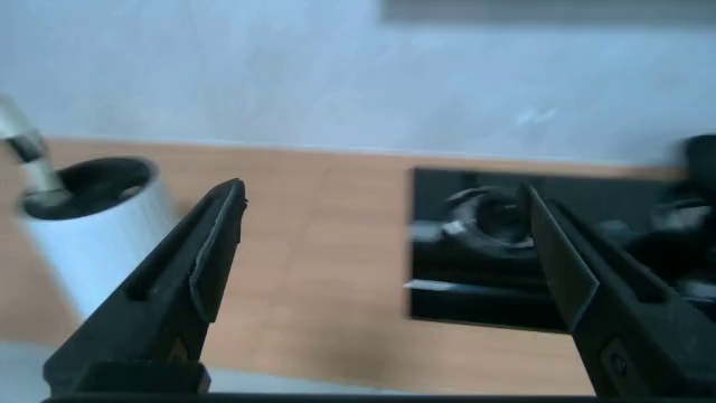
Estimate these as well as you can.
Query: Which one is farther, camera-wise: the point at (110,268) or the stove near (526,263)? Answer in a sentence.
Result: Of the point at (110,268) and the stove near (526,263), the more distant from the viewpoint is the stove near (526,263).
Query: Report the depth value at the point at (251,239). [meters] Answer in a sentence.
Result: The depth of the point at (251,239) is 0.643 m.
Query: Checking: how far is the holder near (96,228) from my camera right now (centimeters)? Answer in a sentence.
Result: The holder near (96,228) has a depth from the camera of 38.7 cm.
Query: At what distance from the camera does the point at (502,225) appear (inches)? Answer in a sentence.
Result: The point at (502,225) appears at a camera distance of 25.5 in.
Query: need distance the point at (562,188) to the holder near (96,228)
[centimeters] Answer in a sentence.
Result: The point at (562,188) and the holder near (96,228) are 79.1 cm apart.
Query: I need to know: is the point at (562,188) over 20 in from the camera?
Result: Yes.
